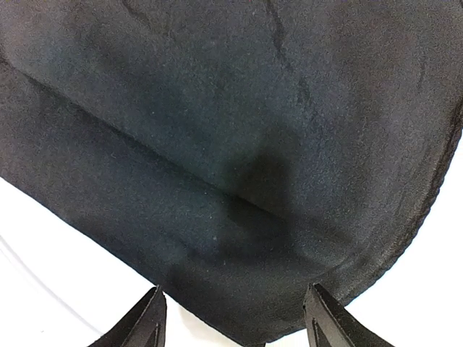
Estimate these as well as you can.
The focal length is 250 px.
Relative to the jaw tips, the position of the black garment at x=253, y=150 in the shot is higher.
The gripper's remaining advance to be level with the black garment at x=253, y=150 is 6.8 cm.
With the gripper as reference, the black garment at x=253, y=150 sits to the right.
